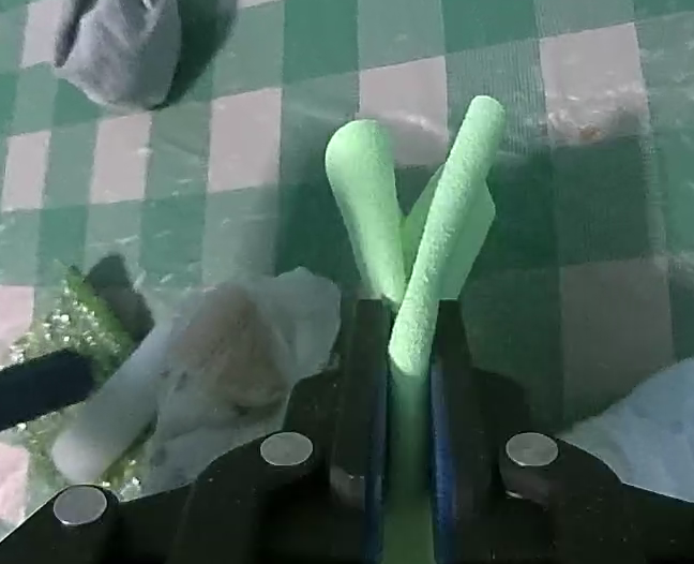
### Is the camera more than 40 mm away from point (586, 494)? True or false?
True.

### What distance is there between point (612, 331) and point (202, 258) (millimetres)?
138

### Tell me the distance from the viewpoint to point (612, 331). Give it in millimetres.
167

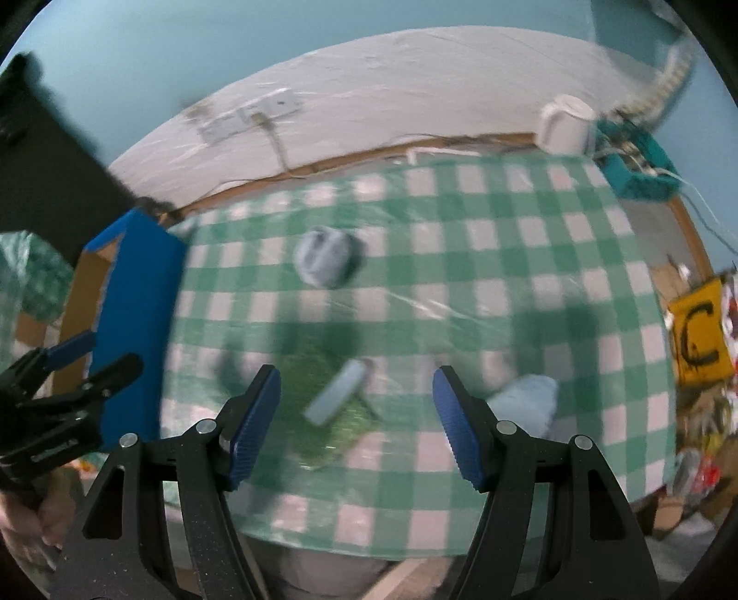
### Is the camera more than 700 mm away from point (134, 232)? True or false?
False.

### What distance is there between point (217, 261) and point (196, 94) (millimetres)?
670

### Tell me the distance from the viewpoint to point (276, 530). Give it in millimetres.
193

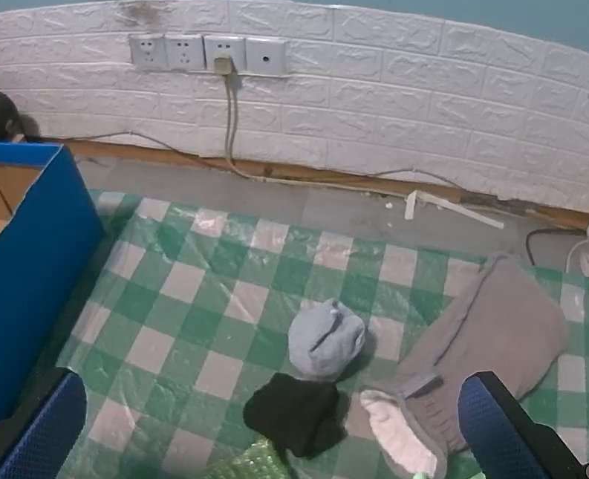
### Is the camera more than 800 mm away from point (119, 235)? True or false?
False.

### What distance is there between point (505, 170) and point (437, 360) (millimetres)?
726

### Tell me the distance from the viewpoint to point (437, 360). Give it in millimetres.
335

